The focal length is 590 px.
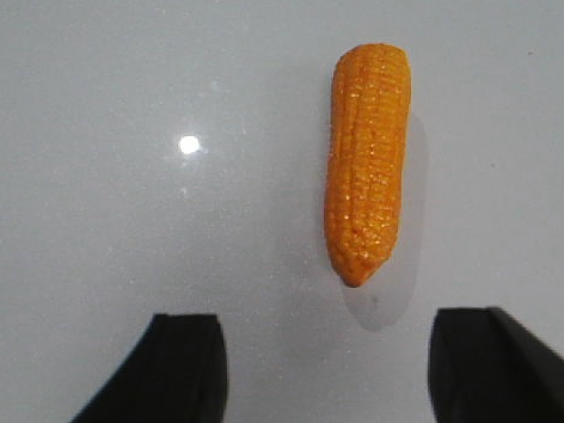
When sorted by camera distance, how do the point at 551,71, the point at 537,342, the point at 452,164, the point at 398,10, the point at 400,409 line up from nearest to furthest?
the point at 537,342, the point at 400,409, the point at 452,164, the point at 551,71, the point at 398,10

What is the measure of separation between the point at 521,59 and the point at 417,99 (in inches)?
2.86

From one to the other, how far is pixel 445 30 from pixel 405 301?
0.596 ft

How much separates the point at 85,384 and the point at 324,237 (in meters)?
0.139

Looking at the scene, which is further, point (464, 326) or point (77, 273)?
point (77, 273)

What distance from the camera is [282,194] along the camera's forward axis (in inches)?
13.05

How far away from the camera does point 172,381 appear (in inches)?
3.59

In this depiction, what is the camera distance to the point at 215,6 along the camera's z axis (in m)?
0.390

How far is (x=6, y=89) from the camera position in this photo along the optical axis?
37.2cm

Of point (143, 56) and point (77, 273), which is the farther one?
point (143, 56)

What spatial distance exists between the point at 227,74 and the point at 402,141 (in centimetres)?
12.7

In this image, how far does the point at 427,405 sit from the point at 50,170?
241mm

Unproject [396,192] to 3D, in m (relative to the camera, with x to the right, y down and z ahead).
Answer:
(0.057, -0.009, 0.290)

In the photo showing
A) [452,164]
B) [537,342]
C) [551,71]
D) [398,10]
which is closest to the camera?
[537,342]

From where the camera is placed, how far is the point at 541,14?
37.2 centimetres

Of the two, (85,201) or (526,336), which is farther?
(85,201)

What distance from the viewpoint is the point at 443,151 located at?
336mm

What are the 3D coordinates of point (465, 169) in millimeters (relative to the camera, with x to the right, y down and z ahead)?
(105, -24, 330)

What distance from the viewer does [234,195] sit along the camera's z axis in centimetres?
33.3

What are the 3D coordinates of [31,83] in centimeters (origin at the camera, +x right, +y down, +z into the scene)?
(-15.4, -7.9, 37.3)

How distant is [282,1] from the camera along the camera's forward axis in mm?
389

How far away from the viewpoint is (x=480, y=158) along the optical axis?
0.333 meters

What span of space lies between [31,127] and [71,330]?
0.129 meters
